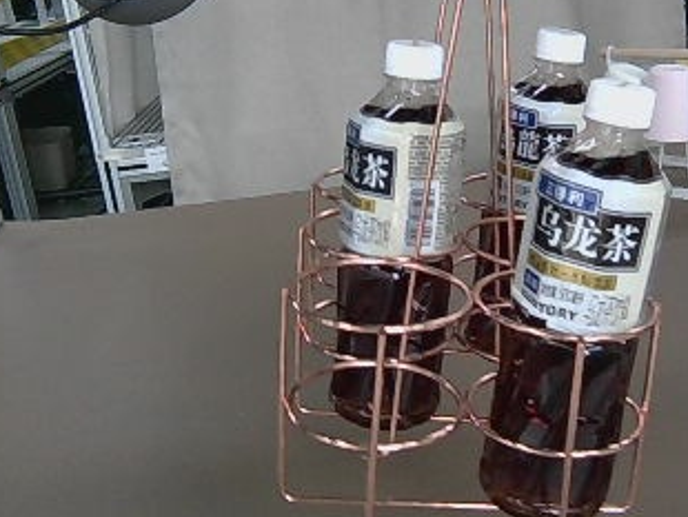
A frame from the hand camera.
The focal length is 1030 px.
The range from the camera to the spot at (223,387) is 938 mm.
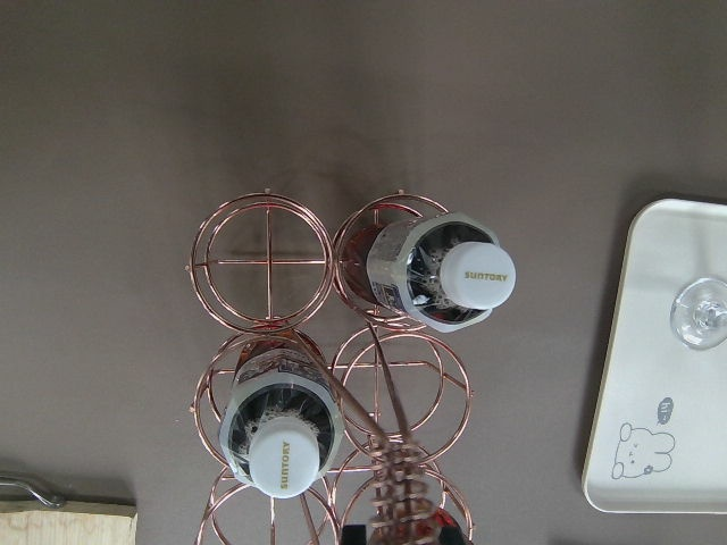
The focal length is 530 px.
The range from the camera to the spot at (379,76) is 429 mm.
